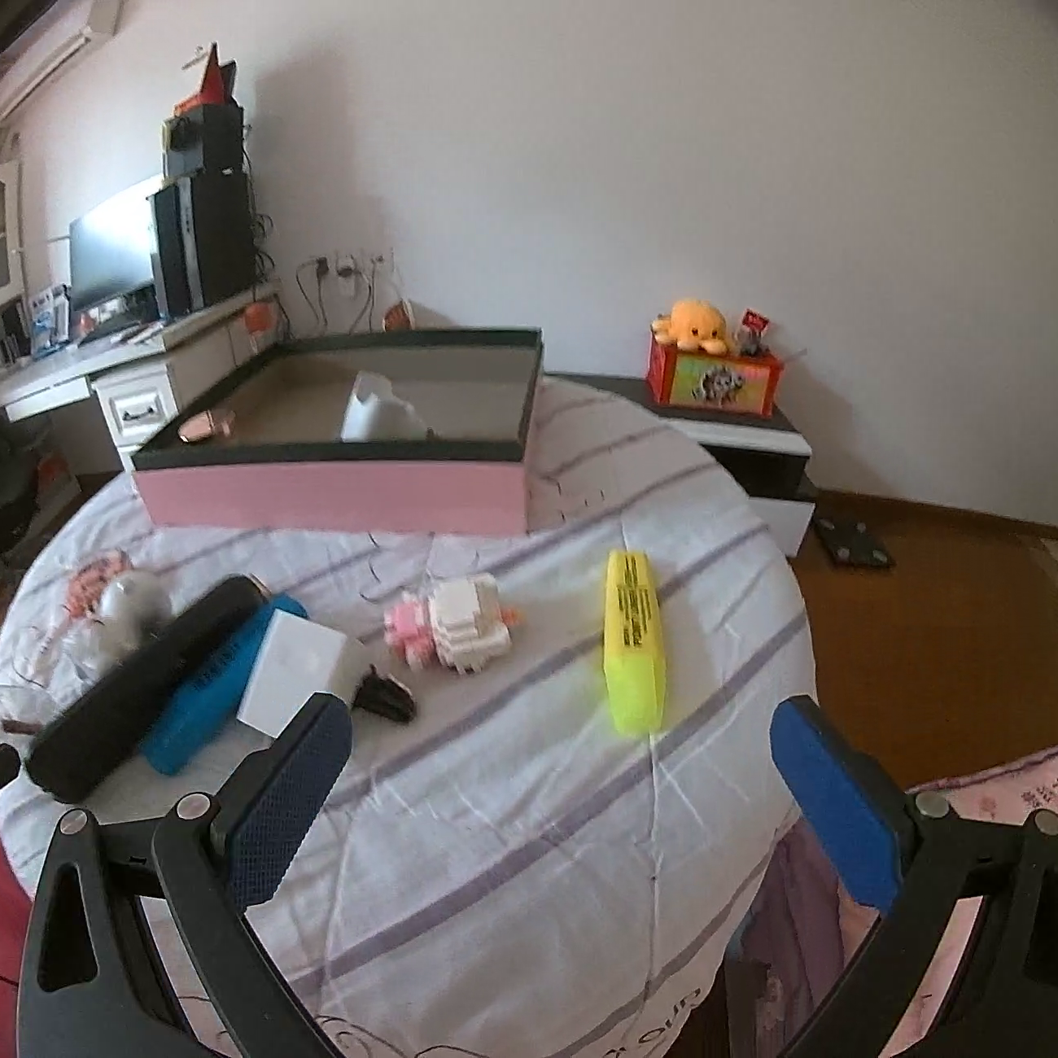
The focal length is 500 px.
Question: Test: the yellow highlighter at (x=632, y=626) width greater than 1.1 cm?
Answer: Yes

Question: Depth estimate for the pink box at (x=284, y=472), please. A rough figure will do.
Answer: About 26 cm

